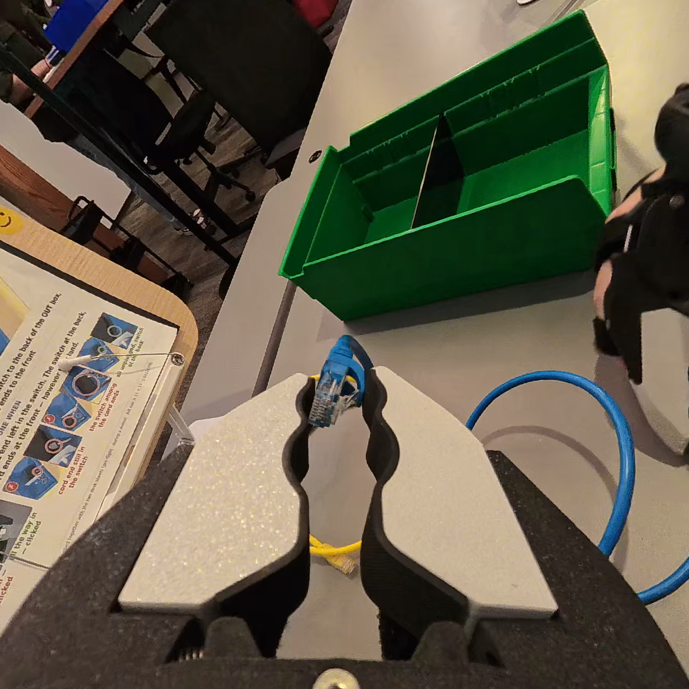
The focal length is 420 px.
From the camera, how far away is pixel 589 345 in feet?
1.076

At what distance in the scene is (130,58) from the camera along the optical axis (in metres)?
4.013

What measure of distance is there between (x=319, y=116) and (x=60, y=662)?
1.134 meters

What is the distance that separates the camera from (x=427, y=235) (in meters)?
0.365

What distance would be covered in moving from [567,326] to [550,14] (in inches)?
23.68

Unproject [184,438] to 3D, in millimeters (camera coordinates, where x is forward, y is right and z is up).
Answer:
(501, -199, -121)

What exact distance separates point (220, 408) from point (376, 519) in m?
0.525

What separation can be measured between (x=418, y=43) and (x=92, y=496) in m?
1.003

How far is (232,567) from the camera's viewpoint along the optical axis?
0.063m

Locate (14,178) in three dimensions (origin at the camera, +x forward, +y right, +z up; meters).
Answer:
(2.517, -1.874, 0.900)

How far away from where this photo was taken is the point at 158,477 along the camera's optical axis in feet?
0.267

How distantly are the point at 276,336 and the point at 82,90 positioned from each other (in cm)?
238.3

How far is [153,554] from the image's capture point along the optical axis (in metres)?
0.065

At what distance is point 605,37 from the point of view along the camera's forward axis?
1.778ft

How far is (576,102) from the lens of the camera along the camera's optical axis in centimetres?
45.0

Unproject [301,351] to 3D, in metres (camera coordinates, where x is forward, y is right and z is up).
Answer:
(0.531, -0.056, -0.015)

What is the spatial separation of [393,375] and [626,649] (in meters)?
0.081

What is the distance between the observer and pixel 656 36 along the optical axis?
493mm
